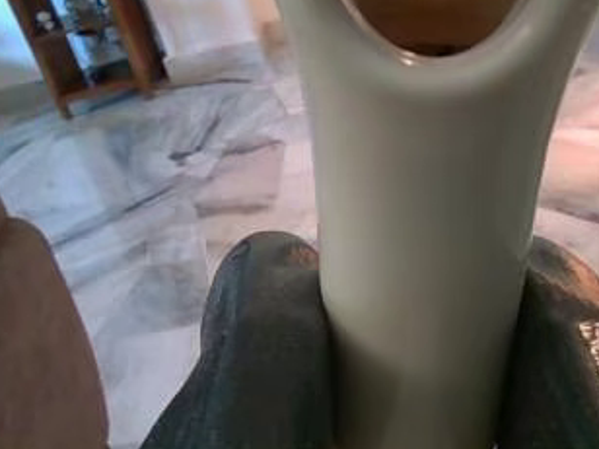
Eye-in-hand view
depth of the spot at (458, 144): 6.3 centimeters
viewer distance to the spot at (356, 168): 6.7 centimeters
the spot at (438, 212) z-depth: 6.6 centimeters
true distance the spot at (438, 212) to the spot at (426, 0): 2.4 centimeters
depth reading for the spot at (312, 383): 7.1 centimeters
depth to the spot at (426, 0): 7.7 centimeters
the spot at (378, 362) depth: 7.8 centimeters
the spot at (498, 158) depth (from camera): 6.4 centimeters
